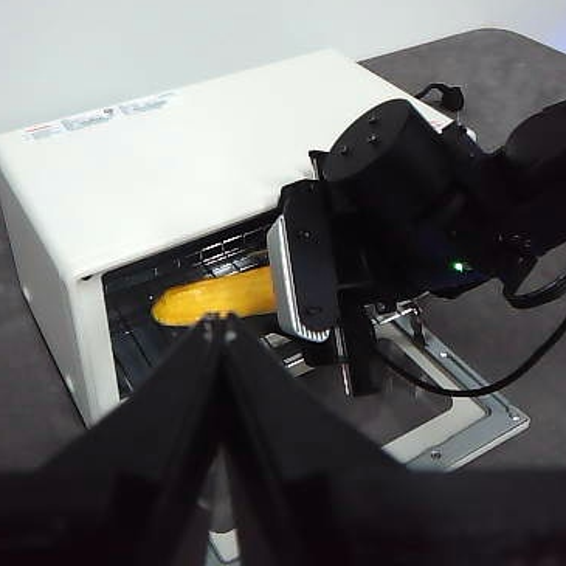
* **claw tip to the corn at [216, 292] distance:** 35.2 centimeters
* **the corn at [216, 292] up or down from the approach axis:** down
